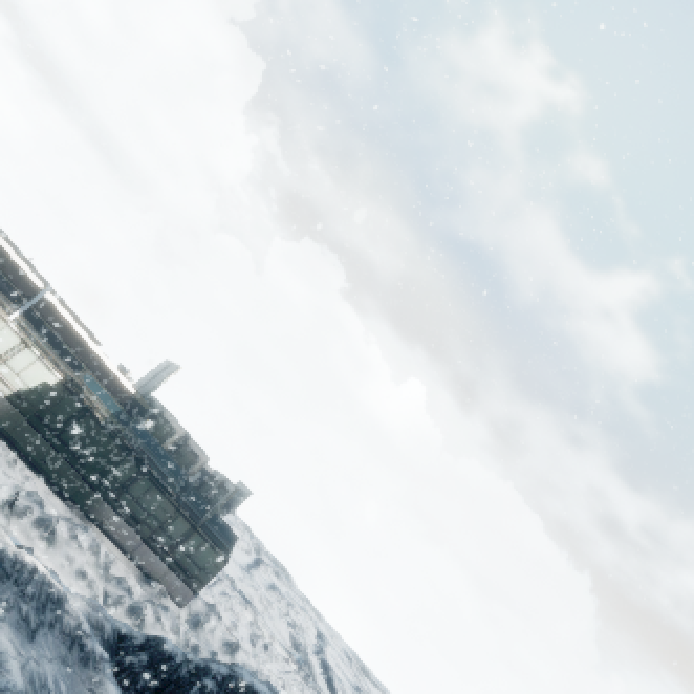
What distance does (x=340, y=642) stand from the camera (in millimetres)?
67201

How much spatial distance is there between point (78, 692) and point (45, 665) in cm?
141

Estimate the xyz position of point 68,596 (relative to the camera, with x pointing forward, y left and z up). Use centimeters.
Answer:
(1902, 650, -581)

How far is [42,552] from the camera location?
2569 cm

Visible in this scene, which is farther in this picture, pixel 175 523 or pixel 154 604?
pixel 175 523

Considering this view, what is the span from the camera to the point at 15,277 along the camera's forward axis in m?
31.0

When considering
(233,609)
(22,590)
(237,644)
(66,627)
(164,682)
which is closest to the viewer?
(22,590)

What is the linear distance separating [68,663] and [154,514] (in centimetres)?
1567

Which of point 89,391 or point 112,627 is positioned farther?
point 89,391

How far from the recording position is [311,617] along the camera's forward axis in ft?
202

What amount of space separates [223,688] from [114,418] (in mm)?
13808

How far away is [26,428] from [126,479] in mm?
4467

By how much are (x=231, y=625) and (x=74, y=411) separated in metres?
16.6

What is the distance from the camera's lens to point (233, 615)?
42137 mm

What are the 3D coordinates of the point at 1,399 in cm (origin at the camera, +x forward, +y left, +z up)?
(2927, 1293, -160)

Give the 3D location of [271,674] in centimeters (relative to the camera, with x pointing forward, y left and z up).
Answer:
(4089, 346, -1717)

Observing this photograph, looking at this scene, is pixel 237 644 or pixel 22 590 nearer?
pixel 22 590

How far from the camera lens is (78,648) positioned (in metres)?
17.3

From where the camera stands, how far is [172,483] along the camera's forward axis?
105ft

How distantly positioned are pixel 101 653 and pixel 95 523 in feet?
46.2

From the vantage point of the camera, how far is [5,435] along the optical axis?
29516 millimetres

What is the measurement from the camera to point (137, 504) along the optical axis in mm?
31923

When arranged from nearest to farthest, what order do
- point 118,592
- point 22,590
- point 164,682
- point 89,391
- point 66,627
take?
point 22,590
point 66,627
point 164,682
point 118,592
point 89,391
